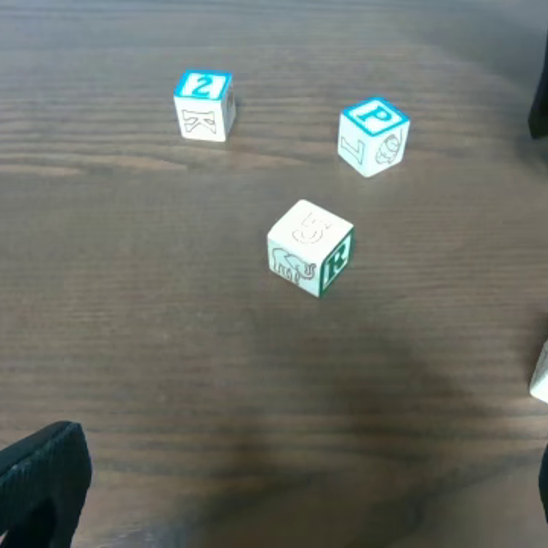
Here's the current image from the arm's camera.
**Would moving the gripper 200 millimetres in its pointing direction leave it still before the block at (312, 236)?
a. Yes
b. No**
b.

